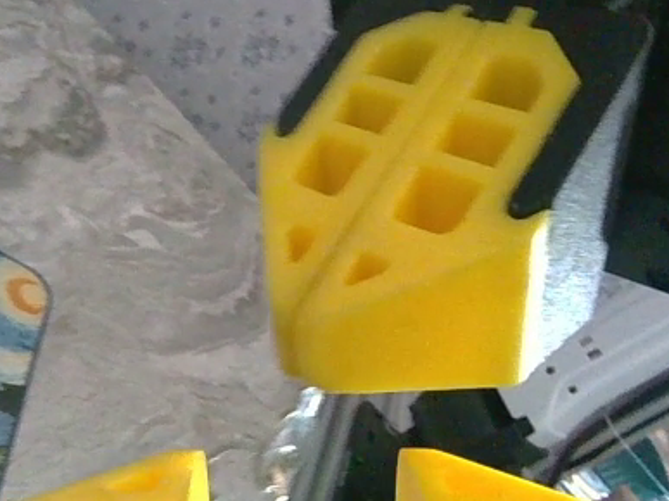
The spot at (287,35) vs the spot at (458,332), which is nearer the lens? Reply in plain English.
Comparing the spot at (287,35) and the spot at (458,332), the smaller distance from the camera belongs to the spot at (458,332).
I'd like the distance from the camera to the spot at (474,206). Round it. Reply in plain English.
The spot at (474,206) sits 10 cm from the camera.
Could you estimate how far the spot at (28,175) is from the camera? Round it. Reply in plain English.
The camera sees the spot at (28,175) at a depth of 47 cm.
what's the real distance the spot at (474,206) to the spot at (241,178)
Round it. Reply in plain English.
The real-world distance between the spot at (474,206) and the spot at (241,178) is approximately 73 cm.
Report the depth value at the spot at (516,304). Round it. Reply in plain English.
From where the picture was taken, the spot at (516,304) is about 10 cm away.
